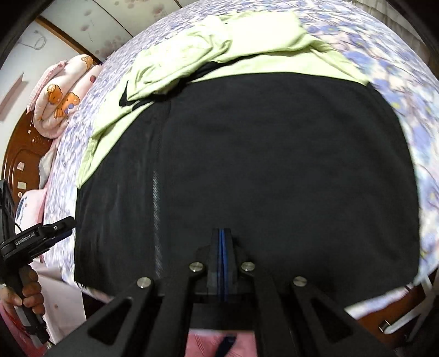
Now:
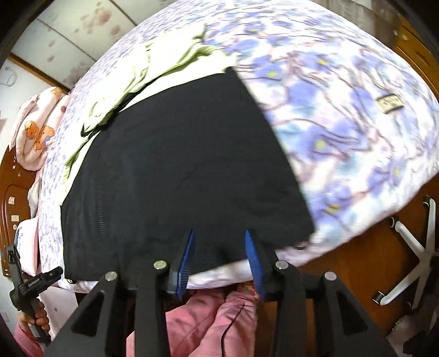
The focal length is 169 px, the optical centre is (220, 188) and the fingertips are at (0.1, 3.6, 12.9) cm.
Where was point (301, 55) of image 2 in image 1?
[414, 95]
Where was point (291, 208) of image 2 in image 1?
[415, 255]
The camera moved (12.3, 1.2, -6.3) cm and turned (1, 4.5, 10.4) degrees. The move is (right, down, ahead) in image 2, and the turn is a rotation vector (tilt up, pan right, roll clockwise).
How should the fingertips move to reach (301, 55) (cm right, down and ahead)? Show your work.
Same point in image 1: (414, 95)
Lens distortion: too large to triangulate
Depth by eye ≈ 16.3 cm
Right of the camera ≈ 11.7 cm
Down from the camera ≈ -19.2 cm
Offset = (right, down, depth) − fingertips = (11.7, -19.2, 16.3) − (0.1, 3.6, 12.9) = (11.6, -22.8, 3.4) cm
If I closed now, would that point be between the fingertips? no
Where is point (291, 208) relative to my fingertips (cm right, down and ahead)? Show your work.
Same point in image 1: (415, 255)
Lens distortion: too large to triangulate
Depth by eye ≈ 14.3 cm
Right of the camera ≈ 6.5 cm
Down from the camera ≈ 1.8 cm
Offset = (right, down, depth) − fingertips = (6.5, 1.8, 14.3) − (0.1, 3.6, 12.9) = (6.4, -1.8, 1.4) cm
If I closed now, would that point be between the fingertips? no
